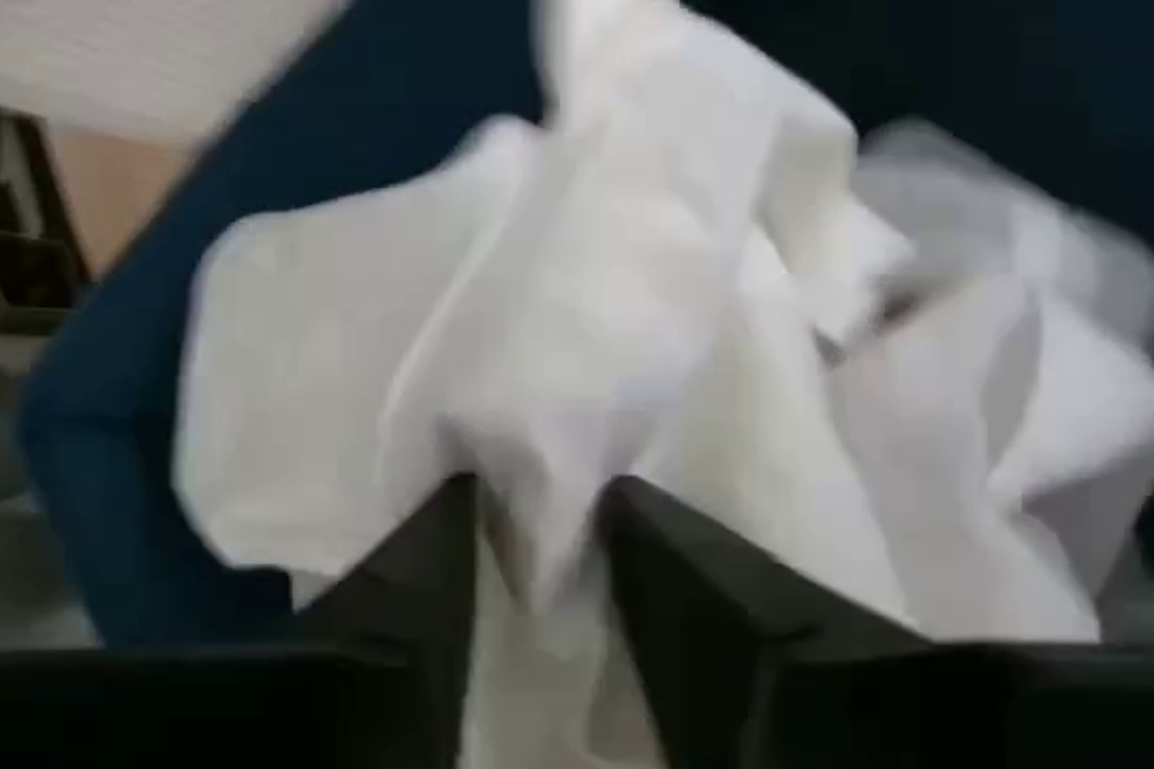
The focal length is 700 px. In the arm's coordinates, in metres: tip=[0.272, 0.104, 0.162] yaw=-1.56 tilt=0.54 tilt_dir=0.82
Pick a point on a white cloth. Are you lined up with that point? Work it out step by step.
White cloth: at (537, 543)
Where the gripper would land: (549, 506)
Error right in the image ≈ 0.000 m
Error up in the image ≈ -0.005 m
Image right, in the arm's axes = (cos(yaw), sin(yaw)) = (cos(-1.56), sin(-1.56)) = (0.011, -1.000)
Image up, in the arm's axes = (-sin(yaw), cos(yaw)) = (1.000, 0.011)
Move = error right × image right + error up × image up = 0.000 × (0.011, -1.000) + (-0.005) × (1.000, 0.011) = (-0.005, 0.000) m
Target = tip + move = (0.272, 0.104) + (-0.005, 0.000) = (0.267, 0.104) m
Distance to move = √((-0.005)² + 0.000²) = 0.005 m
Lined up (within 0.02 m)? 0.005 < 0.02, so yes
